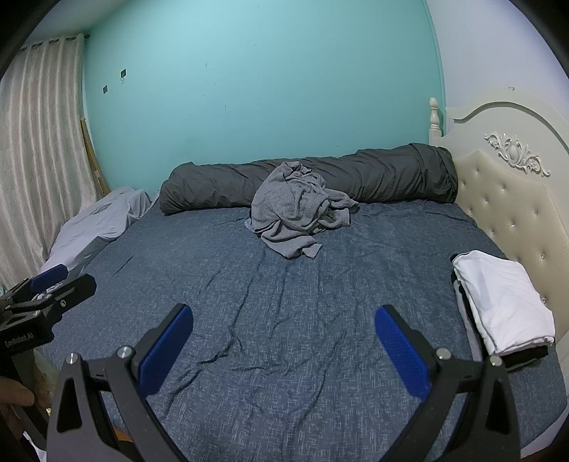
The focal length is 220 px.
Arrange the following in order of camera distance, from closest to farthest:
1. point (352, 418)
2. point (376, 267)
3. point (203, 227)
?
point (352, 418), point (376, 267), point (203, 227)

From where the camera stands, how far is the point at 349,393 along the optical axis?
0.348 meters

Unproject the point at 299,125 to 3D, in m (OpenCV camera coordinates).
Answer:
(0.083, -0.682, 1.114)

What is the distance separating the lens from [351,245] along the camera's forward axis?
77.2cm

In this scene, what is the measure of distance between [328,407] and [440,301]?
399 mm

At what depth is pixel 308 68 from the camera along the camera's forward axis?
0.908 meters

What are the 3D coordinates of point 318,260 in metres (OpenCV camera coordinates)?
(0.109, 0.050, 0.724)

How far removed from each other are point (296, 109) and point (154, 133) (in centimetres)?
99.6

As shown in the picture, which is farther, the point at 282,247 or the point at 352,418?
the point at 282,247

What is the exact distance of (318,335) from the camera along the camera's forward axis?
18.91 inches

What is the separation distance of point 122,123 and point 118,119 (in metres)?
0.063

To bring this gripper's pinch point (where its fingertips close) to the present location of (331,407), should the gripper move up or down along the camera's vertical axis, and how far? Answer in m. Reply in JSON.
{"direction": "down", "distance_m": 0.272}

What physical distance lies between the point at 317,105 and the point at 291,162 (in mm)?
381

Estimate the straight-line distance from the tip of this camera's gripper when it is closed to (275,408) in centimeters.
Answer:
35.0

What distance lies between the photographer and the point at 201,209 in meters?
1.184

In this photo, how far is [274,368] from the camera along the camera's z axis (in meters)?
0.421

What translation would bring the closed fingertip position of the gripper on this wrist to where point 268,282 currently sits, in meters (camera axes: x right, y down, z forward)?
(-0.052, 0.077, 0.534)

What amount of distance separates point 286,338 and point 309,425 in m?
0.220

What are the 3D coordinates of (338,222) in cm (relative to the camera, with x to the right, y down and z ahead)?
(21.7, -9.6, 87.8)

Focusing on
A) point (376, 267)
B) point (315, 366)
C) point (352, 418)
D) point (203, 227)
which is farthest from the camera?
point (203, 227)

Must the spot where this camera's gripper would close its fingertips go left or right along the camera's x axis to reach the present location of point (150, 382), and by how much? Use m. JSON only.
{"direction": "left", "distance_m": 0.055}

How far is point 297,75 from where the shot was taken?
0.944 metres

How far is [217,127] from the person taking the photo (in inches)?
45.73

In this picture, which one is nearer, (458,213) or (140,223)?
(458,213)

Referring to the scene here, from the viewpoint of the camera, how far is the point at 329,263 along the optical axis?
70.4 centimetres

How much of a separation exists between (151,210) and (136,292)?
0.846 meters

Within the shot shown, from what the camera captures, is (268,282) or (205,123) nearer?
(268,282)
